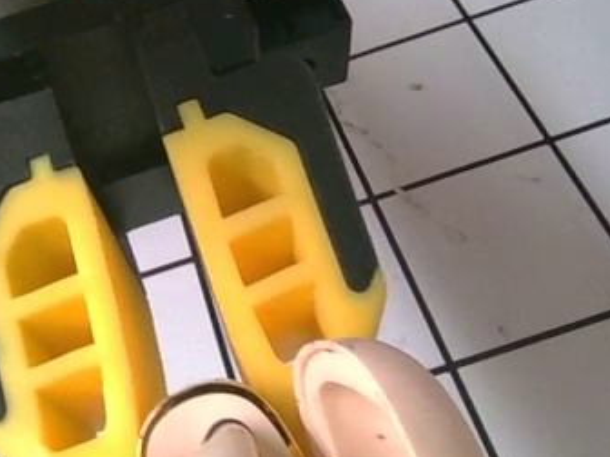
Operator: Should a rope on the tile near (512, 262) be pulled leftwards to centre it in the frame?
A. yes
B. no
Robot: A.
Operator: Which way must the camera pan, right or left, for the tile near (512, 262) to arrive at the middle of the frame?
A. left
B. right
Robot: B.
